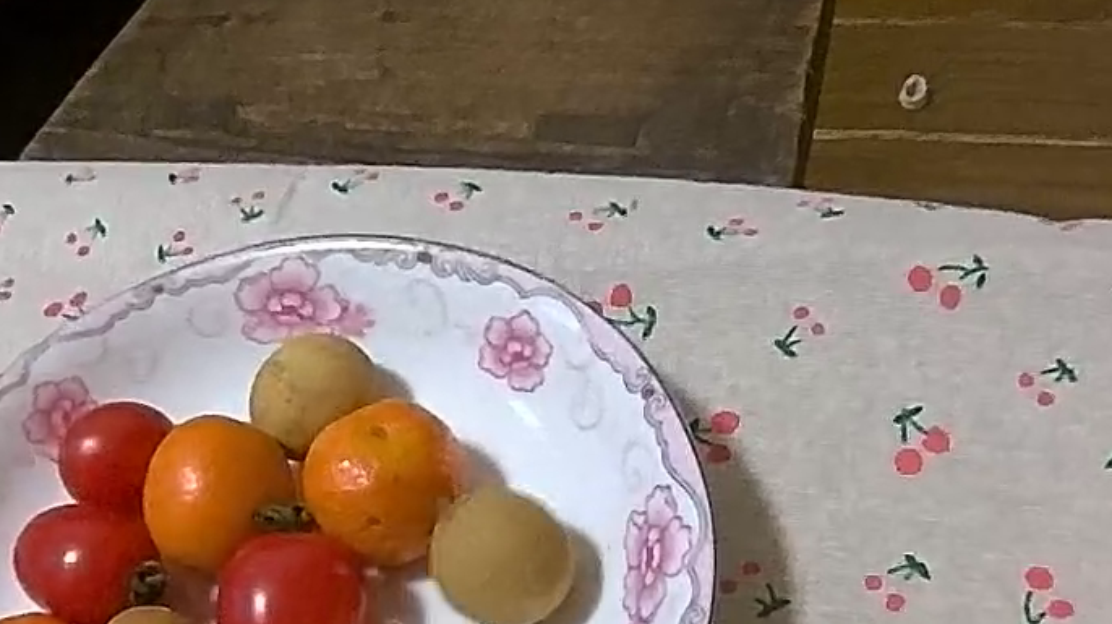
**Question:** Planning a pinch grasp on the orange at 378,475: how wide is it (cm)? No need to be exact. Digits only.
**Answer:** 3

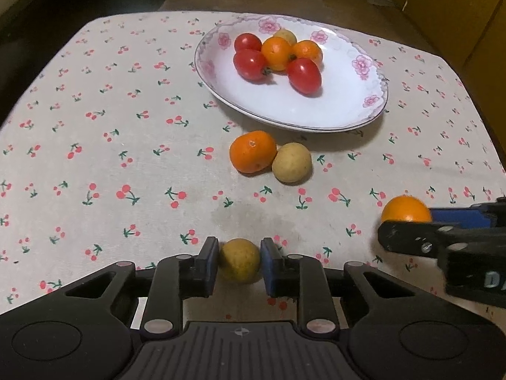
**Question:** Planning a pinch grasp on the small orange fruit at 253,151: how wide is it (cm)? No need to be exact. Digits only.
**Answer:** 3

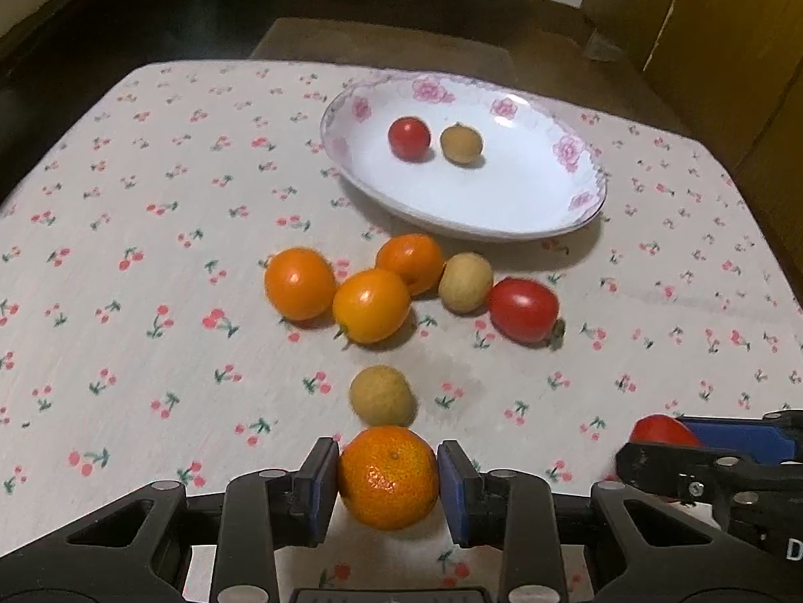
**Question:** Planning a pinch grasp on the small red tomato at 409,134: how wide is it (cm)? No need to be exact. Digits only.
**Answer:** 3

